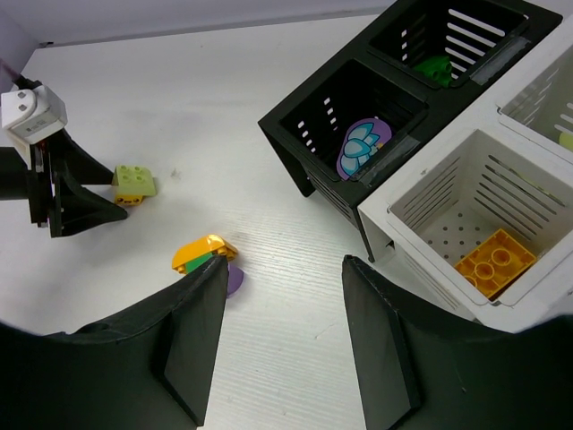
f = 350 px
**Question:** What's the distance from my viewpoint to the purple brick located at (363, 146)? A rough figure will do.
**Answer:** About 11 inches from the camera.

**Question:** How far from the spot at pixel (54, 212) is the orange brick located at (492, 262)? A rough figure will do.
**Answer:** Looks like 17 inches.

**Question:** I'd like the distance from the camera to the orange brick located at (492, 262). A rough figure will do.
**Answer:** The orange brick located at (492, 262) sits about 10 inches away.

**Question:** Can you tell how far the green brick located at (434, 67) is from the camera? A rough figure will do.
**Answer:** It's 12 inches away.

**Question:** In three-dimensional space, how far apart are the spot at pixel (466, 165) and the spot at pixel (127, 65)? A rough figure will do.
**Answer:** 22 inches or so.

**Question:** Is the spot at pixel (545, 384) nearer the camera than the white bin located at (421, 170) is?
**Answer:** Yes

**Question:** I want to know how far the spot at pixel (54, 212) is from the camera. A rough figure will do.
**Answer:** 15 inches.

